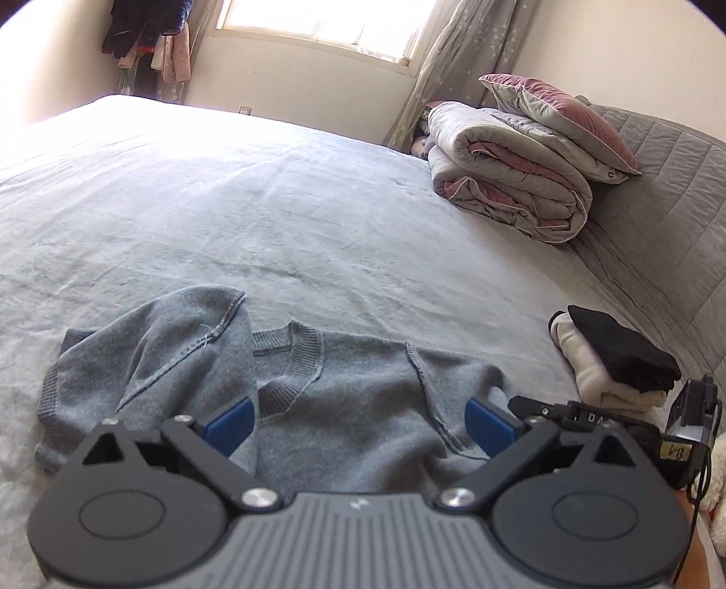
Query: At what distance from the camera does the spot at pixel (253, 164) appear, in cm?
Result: Roughly 62.9 cm
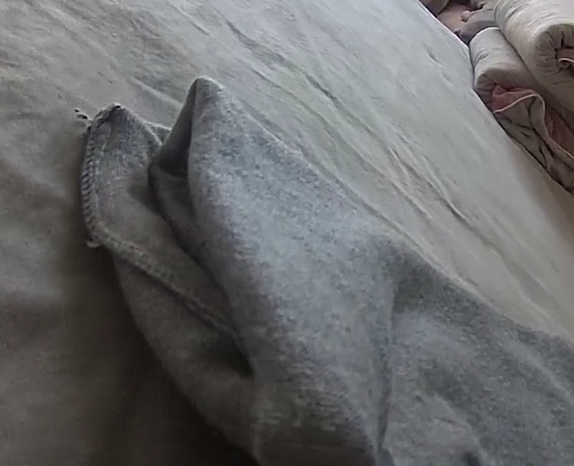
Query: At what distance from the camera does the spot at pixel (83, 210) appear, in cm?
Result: Roughly 21.2 cm
